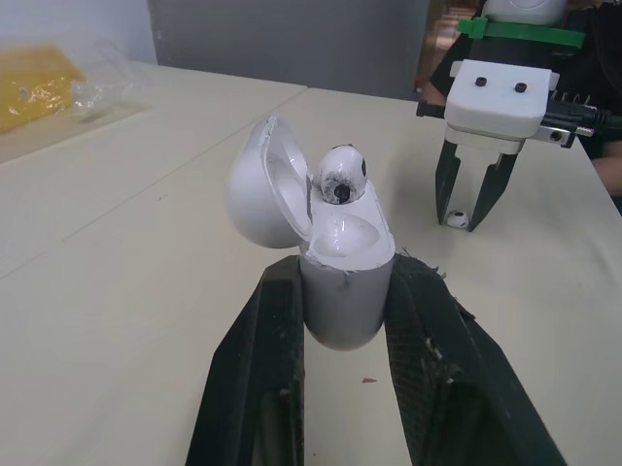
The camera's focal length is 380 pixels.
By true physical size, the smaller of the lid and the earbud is the earbud.
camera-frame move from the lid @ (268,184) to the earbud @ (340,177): 15mm right, 3mm up and 12mm forward
